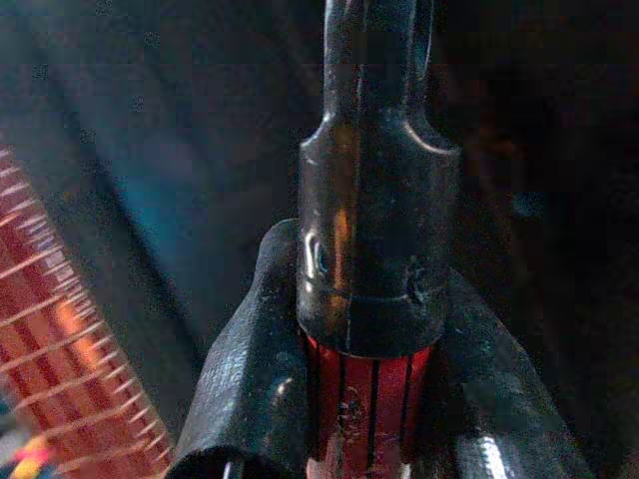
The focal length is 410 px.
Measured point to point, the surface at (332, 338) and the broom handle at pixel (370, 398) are 1.1 centimeters apart.
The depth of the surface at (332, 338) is 6.0 centimeters.
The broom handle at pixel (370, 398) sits 6.2 centimeters from the camera.
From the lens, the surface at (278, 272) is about 7.4 centimeters away.
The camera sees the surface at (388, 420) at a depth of 6.3 centimeters.
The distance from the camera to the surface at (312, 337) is 6.3 centimeters.
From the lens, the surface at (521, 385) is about 6.6 centimeters away.
